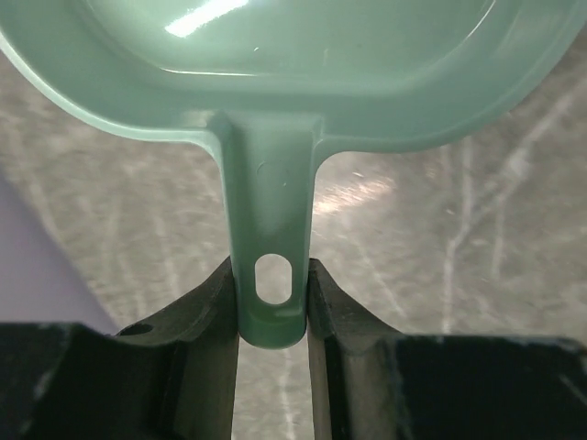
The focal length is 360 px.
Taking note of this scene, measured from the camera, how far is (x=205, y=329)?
7.6 cm

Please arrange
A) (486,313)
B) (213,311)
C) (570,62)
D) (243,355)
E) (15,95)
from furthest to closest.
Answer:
(243,355)
(15,95)
(486,313)
(570,62)
(213,311)

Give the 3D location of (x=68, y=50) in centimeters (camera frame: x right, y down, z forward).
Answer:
(-6.2, -4.7, 9.8)

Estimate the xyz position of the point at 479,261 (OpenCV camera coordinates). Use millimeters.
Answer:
(127, 27, 243)

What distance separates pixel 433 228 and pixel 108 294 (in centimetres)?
31.7

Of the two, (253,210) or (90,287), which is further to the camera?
(90,287)

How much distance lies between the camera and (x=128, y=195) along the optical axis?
300 millimetres

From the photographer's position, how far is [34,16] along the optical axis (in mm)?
92

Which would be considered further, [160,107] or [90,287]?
[90,287]

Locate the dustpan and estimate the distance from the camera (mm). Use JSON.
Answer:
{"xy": [303, 55], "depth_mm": 110}

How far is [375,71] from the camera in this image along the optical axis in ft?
0.361

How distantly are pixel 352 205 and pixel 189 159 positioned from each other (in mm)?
126

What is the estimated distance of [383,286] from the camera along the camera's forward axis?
272 mm

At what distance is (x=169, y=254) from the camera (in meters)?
0.318

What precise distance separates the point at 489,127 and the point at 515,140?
0.017 m

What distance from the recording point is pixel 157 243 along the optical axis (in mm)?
316

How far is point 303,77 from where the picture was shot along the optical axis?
0.112 meters

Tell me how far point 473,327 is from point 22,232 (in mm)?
421
